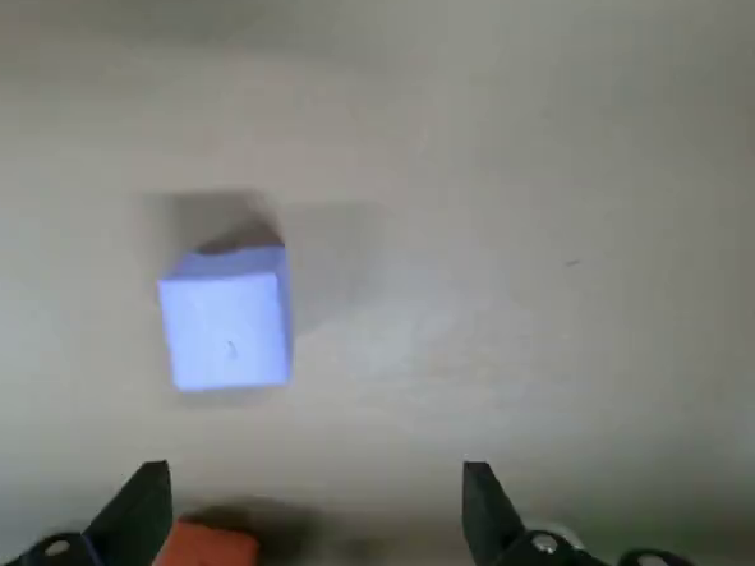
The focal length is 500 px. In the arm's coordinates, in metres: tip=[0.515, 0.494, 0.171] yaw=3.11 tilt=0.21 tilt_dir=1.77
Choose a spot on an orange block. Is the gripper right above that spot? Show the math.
Orange block: at (206, 561)
Where the gripper would land: (322, 296)
Offset right in the image ≈ -0.082 m
Offset up in the image ≈ -0.171 m
Image right, in the arm's axes = (cos(yaw), sin(yaw)) = (cos(3.11), sin(3.11)) = (-1.000, 0.032)
Image up, in the arm's axes = (-sin(yaw), cos(yaw)) = (-0.032, -1.000)
Move = offset right × image right + offset up × image up = -0.082 × (-1.000, 0.032) + (-0.171) × (-0.032, -1.000) = (0.087, 0.168) m
New position = tip + move = (0.515, 0.494) + (0.087, 0.168) = (0.602, 0.662) m
Length of the move = √(0.087² + 0.168²) = 0.189 m
Lined up (within 0.02 m)? 0.189 ≥ 0.02, so no
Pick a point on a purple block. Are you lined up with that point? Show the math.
Purple block: at (225, 302)
Where the gripper would land: (322, 296)
Offset right in the image ≈ -0.045 m
Offset up in the image ≈ 0.024 m
Image right, in the arm's axes = (cos(yaw), sin(yaw)) = (cos(3.11), sin(3.11)) = (-1.000, 0.032)
Image up, in the arm's axes = (-sin(yaw), cos(yaw)) = (-0.032, -1.000)
Move = offset right × image right + offset up × image up = -0.045 × (-1.000, 0.032) + 0.024 × (-0.032, -1.000) = (0.044, -0.025) m
New position = tip + move = (0.515, 0.494) + (0.044, -0.025) = (0.559, 0.469) m
Length of the move = √(0.044² + (-0.025)²) = 0.051 m
Lined up (within 0.02 m)? 0.051 ≥ 0.02, so no
